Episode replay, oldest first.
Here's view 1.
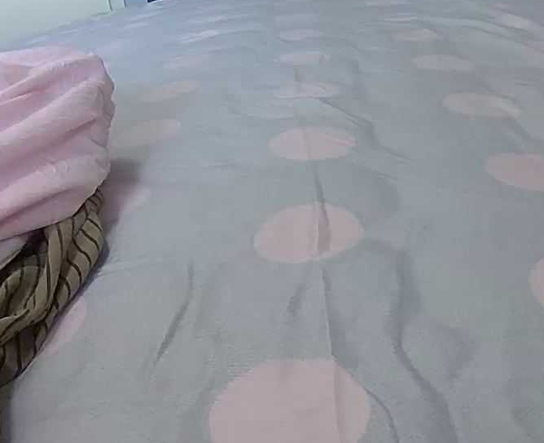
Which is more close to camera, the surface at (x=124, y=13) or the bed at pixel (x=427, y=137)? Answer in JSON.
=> {"result": "bed at pixel (x=427, y=137)"}
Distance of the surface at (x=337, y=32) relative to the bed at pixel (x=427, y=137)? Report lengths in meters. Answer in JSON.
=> {"result_m": 0.442}
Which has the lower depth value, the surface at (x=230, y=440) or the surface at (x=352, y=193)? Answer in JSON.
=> {"result": "surface at (x=230, y=440)"}
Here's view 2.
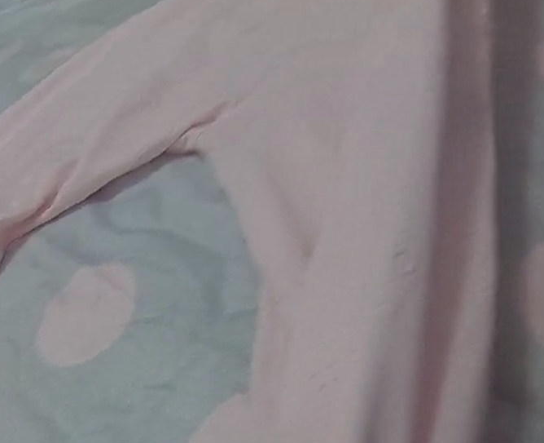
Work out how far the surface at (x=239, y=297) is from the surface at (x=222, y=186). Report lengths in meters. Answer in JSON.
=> {"result_m": 0.089}
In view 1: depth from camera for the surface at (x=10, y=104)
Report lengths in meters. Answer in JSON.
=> {"result_m": 0.375}
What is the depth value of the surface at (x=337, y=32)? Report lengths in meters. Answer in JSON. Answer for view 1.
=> {"result_m": 0.884}
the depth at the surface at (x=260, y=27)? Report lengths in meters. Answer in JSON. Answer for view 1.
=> {"result_m": 0.992}
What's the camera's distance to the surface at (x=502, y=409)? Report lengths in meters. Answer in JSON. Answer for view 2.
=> {"result_m": 0.227}
